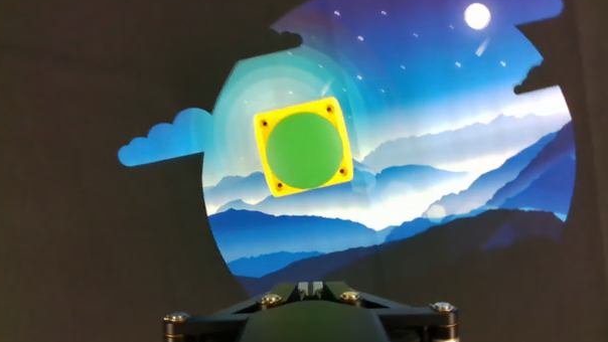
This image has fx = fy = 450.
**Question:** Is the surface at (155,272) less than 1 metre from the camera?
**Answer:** Yes

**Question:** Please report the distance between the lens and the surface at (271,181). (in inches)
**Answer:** About 14.9 inches from the camera.

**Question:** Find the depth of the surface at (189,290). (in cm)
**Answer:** I'd say 45.9 centimetres.

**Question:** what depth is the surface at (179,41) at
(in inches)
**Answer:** It's about 16.4 inches away.

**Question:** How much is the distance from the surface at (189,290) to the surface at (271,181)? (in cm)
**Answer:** 16.3 centimetres

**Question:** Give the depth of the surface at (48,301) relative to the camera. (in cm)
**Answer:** Roughly 45.6 centimetres.

